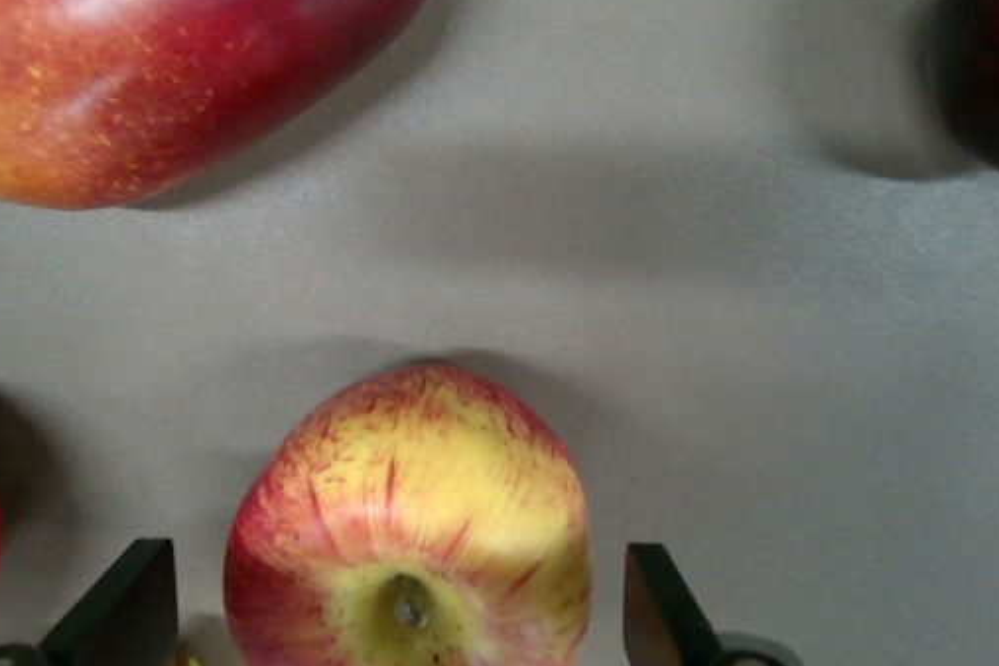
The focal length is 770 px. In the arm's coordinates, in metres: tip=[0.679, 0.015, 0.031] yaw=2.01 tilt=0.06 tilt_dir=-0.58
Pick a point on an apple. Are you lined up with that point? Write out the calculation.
Apple: at (406, 590)
Going straight down, the gripper lands at: (399, 584)
Offset right in the image ≈ 0.004 m
Offset up in the image ≈ 0.010 m
Image right, in the arm's axes = (cos(yaw), sin(yaw)) = (cos(2.01), sin(2.01)) = (-0.425, 0.905)
Image up, in the arm's axes = (-sin(yaw), cos(yaw)) = (-0.905, -0.425)
Move = offset right * image right + offset up * image up = 0.004 * (-0.425, 0.905) + 0.010 * (-0.905, -0.425) = (-0.011, -0.001) m
New position = tip + move = (0.679, 0.015) + (-0.011, -0.001) = (0.668, 0.014) m
Distance to move = sqrt((-0.011)^2 + (-0.001)^2) = 0.011 m
Lined up (within 0.02 m)? 0.011 < 0.02, so yes
